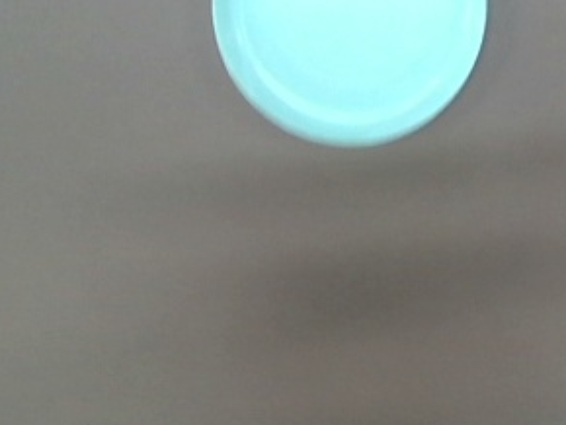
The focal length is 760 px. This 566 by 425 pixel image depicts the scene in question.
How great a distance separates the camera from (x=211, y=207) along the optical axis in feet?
1.867

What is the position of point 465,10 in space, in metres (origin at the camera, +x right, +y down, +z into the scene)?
(0.122, -0.136, 0.491)

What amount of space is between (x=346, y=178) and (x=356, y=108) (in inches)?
2.09

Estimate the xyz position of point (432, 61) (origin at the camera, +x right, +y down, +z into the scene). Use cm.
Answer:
(10.2, -10.4, 50.7)

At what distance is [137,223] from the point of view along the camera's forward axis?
581mm

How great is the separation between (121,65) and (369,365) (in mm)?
288

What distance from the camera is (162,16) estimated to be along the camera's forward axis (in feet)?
1.741

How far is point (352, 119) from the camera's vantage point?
1.730 feet

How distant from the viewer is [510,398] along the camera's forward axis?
57.8 cm

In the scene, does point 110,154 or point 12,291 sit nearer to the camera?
point 110,154

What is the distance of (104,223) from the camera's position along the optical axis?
585mm

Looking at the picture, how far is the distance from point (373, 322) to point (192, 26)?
0.254 meters

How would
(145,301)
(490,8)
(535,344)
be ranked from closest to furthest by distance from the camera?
(490,8) → (535,344) → (145,301)

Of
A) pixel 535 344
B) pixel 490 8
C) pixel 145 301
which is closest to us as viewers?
pixel 490 8

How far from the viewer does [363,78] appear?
519mm

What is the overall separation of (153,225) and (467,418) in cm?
28.3

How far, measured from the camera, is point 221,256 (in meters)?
0.579

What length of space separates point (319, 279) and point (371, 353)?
0.237 feet

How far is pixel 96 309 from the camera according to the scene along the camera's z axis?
1.995 feet

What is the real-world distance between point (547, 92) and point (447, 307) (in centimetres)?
17.6

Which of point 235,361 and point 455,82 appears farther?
point 235,361

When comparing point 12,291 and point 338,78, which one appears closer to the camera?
point 338,78

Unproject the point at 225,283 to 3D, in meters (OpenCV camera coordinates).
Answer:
(-0.041, 0.053, 0.586)
